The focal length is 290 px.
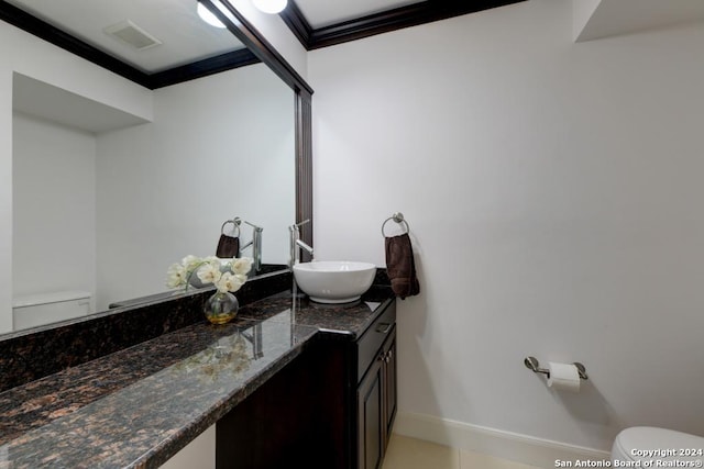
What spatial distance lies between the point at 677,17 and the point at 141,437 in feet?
7.53

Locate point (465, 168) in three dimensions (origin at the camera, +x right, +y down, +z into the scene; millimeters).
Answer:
(613, -355, 1542)

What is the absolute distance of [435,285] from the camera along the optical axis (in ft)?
5.27

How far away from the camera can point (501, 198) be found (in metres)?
1.49

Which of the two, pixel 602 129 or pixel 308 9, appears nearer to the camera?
pixel 602 129

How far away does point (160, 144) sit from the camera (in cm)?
103

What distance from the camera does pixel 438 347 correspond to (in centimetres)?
160

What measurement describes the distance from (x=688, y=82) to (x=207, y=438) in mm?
2557

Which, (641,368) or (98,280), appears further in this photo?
(641,368)

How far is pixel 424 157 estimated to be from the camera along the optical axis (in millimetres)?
1610

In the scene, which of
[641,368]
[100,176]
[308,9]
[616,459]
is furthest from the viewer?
[308,9]

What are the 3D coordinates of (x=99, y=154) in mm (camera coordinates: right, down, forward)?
(-721, -229, 817)

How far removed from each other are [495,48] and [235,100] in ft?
4.46

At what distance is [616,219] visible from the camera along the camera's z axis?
135cm

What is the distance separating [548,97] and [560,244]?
73 cm

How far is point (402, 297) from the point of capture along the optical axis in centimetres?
155

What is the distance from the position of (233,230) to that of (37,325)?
2.36ft

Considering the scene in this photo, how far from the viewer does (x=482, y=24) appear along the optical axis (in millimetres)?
1522

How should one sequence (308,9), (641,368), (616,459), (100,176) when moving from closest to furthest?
(100,176) < (616,459) < (641,368) < (308,9)

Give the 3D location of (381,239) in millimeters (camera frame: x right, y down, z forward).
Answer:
(172, 33, 1693)

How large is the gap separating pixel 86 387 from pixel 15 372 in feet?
0.52

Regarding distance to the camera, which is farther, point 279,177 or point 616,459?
point 279,177

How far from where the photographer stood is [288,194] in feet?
5.51
